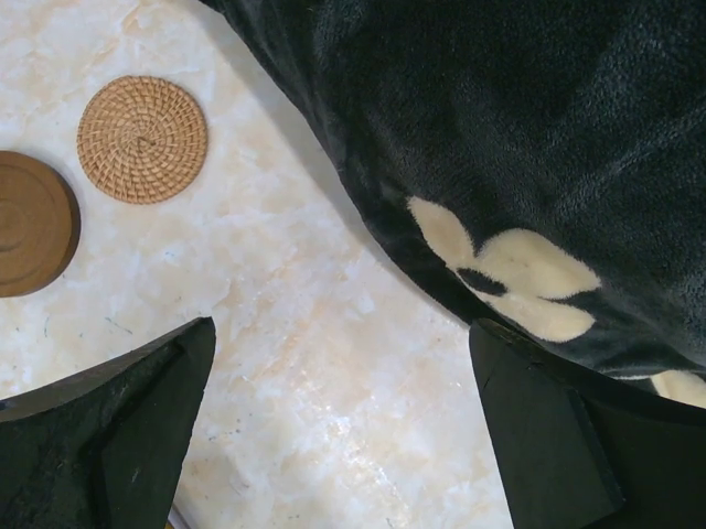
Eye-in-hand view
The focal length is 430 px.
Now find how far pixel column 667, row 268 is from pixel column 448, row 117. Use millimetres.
86 millimeters

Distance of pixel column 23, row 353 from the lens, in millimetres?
323 millimeters

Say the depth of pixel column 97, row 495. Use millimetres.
81 millimeters

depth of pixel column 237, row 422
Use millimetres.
318 millimeters

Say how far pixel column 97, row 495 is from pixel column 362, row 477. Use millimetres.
264 millimeters

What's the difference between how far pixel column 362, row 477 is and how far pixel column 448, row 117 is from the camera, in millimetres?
160 millimeters

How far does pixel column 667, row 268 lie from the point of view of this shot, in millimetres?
132 millimeters

